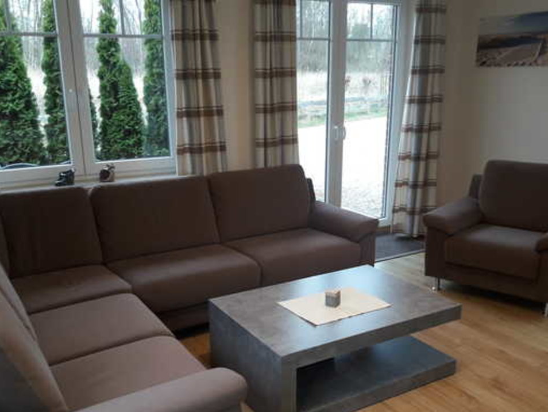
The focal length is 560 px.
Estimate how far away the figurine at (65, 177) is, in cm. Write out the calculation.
Edges: (54, 182), (74, 182)
True span ≈ 13.6 cm
Apparent span = 74 - 54 = 20 px
Depth = focal length * true span / apparent span = 560 * 13.6 / 20 = 380.8 cm
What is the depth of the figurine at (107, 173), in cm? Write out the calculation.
Edges: (107, 163), (107, 182)
True span ≈ 13.2 cm
Apparent span = 182 - 163 = 19 px
Depth = focal length * true span / apparent span = 560 * 13.2 / 19 = 389.1 cm
